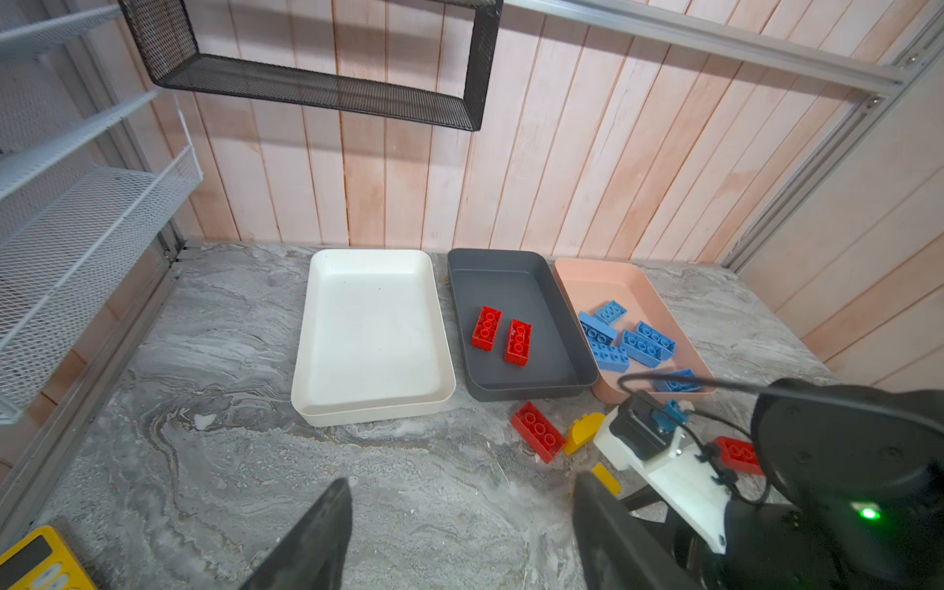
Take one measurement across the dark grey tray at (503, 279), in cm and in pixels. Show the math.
Actual span: about 18.4 cm
Edges: (459, 331), (570, 313)
Span in the image = sqrt((570 - 459)^2 + (331 - 313)^2) = 112 px
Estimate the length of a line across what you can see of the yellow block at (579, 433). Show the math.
Actual span: about 6.2 cm
Edges: (565, 453), (596, 412)
Span in the image = sqrt((596 - 565)^2 + (453 - 412)^2) = 51 px
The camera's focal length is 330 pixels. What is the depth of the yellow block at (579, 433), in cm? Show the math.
Depth = focal length * actual span / span in the image = 330 * 6.2 / 51 = 40.1 cm
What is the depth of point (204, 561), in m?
0.29
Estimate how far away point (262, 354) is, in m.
0.43
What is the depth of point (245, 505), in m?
0.32
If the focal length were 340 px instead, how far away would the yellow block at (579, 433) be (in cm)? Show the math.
Depth = focal length * actual span / span in the image = 340 * 6.2 / 51 = 41.3 cm
